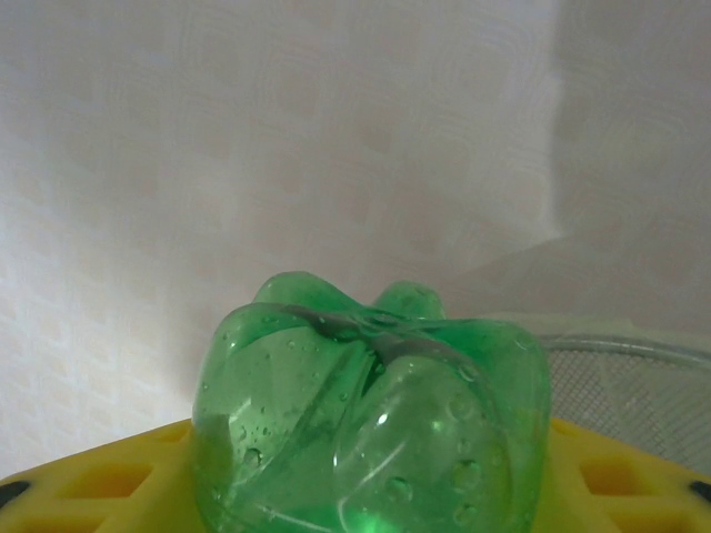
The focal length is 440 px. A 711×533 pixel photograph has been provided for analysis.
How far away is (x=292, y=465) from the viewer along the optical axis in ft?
0.207

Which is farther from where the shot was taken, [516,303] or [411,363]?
[516,303]

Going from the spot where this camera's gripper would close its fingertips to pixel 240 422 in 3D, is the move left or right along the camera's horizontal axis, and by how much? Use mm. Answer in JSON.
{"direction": "left", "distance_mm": 18}

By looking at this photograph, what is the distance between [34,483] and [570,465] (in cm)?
8.0

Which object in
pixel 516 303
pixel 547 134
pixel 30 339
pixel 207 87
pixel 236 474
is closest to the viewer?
pixel 236 474

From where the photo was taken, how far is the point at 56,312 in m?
0.383

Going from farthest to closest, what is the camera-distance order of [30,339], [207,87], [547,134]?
[30,339]
[207,87]
[547,134]

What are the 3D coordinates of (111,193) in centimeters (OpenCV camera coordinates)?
(-17.2, -5.4, 30.7)

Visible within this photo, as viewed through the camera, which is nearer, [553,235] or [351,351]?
[351,351]

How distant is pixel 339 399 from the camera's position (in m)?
0.064

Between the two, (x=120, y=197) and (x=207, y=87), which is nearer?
(x=207, y=87)

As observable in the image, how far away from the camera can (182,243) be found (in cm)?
31.5

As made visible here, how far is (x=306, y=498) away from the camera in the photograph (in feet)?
0.205

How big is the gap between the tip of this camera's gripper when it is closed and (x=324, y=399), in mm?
34

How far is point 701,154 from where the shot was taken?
222 mm

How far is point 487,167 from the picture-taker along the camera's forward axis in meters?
0.247

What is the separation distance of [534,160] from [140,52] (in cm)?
23.6

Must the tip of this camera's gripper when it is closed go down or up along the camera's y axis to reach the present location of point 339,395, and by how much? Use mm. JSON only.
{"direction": "up", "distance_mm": 17}

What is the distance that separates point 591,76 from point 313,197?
164mm

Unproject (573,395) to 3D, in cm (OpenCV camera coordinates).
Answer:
(10.6, 6.1, 21.0)

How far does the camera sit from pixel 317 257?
297 millimetres

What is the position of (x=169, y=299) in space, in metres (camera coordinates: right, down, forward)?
(-0.147, 0.023, 0.344)

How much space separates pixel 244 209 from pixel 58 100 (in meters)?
0.139

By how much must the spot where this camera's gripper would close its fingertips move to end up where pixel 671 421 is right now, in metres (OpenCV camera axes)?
(0.131, 0.027, 0.086)

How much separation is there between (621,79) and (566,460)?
0.701 ft

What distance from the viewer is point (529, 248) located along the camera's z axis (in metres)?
0.264

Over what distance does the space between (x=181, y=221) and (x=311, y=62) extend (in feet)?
0.469
